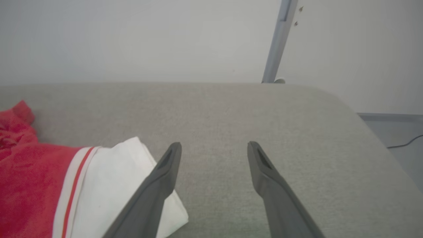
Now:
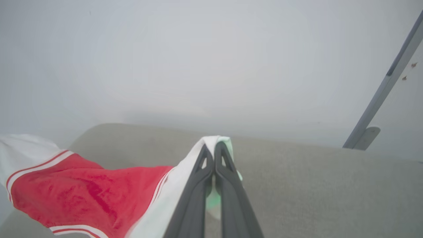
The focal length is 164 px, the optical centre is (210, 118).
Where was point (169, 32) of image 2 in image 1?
out of view
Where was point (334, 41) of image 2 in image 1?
out of view
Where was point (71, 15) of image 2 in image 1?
out of view
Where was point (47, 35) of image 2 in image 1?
out of view
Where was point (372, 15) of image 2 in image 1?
out of view
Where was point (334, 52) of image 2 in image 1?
out of view
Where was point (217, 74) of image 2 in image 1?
[116, 14]
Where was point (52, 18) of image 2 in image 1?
out of view
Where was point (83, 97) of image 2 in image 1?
out of view
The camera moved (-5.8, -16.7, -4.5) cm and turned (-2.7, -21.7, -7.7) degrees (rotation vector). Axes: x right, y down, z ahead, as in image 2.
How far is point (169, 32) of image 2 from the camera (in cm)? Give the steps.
In image 1: out of view, so can't triangulate
Estimated depth ≈ 42.6 cm
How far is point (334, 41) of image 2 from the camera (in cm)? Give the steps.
In image 1: out of view, so can't triangulate
Estimated depth ≈ 33.5 cm
